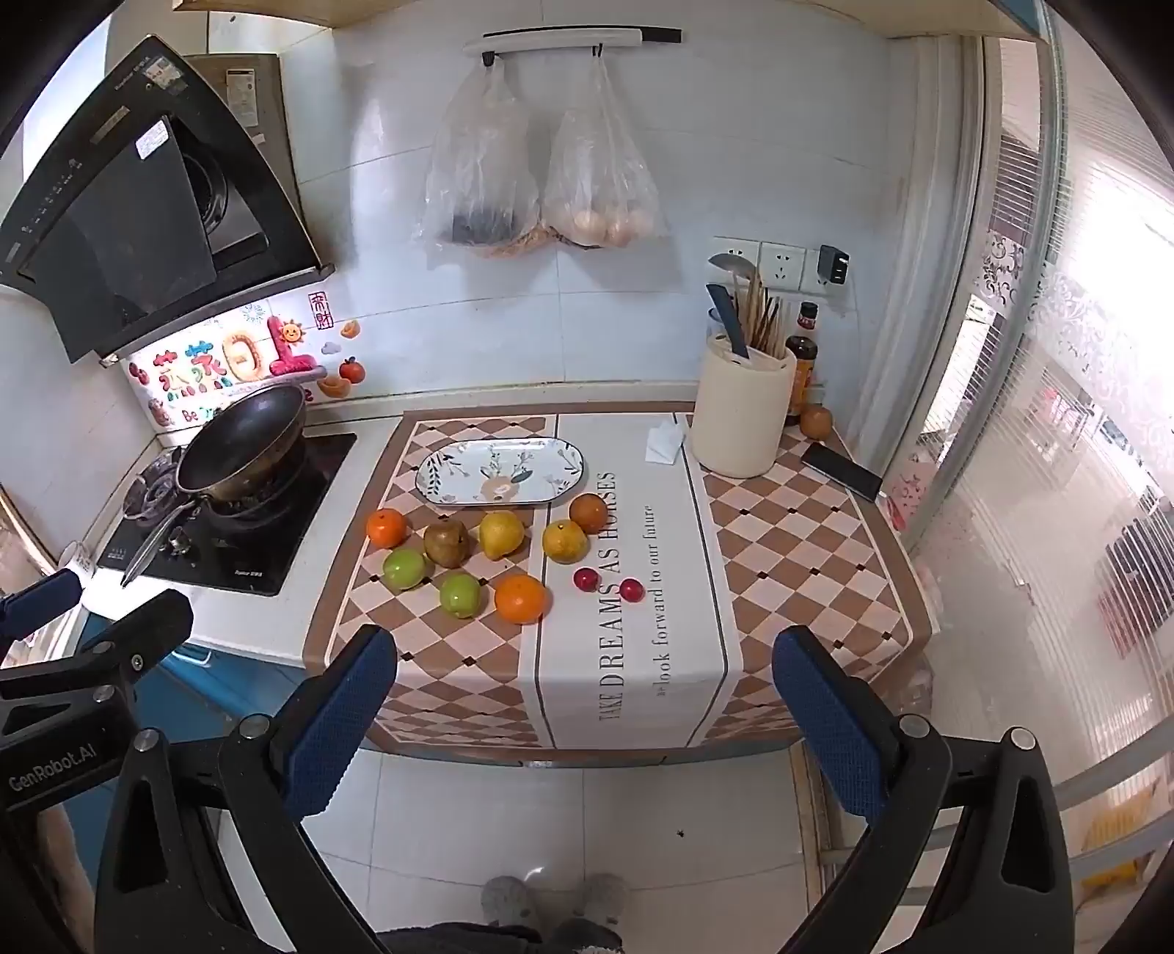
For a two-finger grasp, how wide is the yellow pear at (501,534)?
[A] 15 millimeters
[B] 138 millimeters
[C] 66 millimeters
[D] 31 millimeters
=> C
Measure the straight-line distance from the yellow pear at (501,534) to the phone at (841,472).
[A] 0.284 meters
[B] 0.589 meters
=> B
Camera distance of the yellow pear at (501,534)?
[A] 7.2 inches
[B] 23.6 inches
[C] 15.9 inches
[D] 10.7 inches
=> B
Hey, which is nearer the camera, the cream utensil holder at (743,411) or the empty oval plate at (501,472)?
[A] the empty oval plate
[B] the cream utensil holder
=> B
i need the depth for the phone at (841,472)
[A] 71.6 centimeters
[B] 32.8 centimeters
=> A
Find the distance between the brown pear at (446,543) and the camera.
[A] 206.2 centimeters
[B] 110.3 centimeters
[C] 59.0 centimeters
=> C
